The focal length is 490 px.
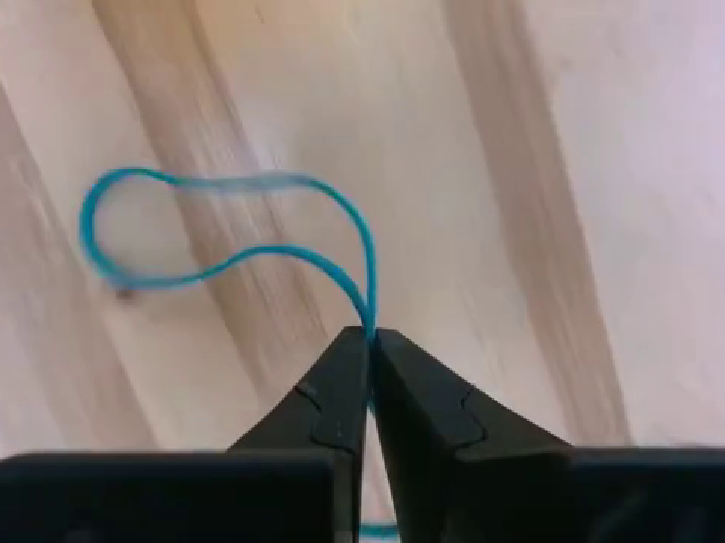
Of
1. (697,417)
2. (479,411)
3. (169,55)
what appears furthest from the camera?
(697,417)

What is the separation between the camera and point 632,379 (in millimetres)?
140

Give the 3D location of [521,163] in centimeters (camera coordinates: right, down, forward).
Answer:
(4.1, -2.8, 12.8)

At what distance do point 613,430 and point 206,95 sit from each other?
0.473 ft

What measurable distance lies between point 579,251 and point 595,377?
0.036 metres

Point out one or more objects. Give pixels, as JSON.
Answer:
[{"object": "thin blue rubber band", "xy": [228, 227]}]

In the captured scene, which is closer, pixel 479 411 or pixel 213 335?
pixel 479 411

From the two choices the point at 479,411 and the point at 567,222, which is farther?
the point at 567,222

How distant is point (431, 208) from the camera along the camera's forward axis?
5.10 inches

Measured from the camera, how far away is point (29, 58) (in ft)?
0.392

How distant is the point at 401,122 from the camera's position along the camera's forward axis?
12.5cm

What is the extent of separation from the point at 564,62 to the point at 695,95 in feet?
0.111

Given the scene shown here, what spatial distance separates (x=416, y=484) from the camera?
75 millimetres

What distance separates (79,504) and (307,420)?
0.115 feet

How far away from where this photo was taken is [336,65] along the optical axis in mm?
122

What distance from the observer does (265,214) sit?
0.422 feet

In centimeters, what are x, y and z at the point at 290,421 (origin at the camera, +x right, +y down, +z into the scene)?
(-1.0, 2.0, 6.5)

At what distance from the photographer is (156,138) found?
124 mm
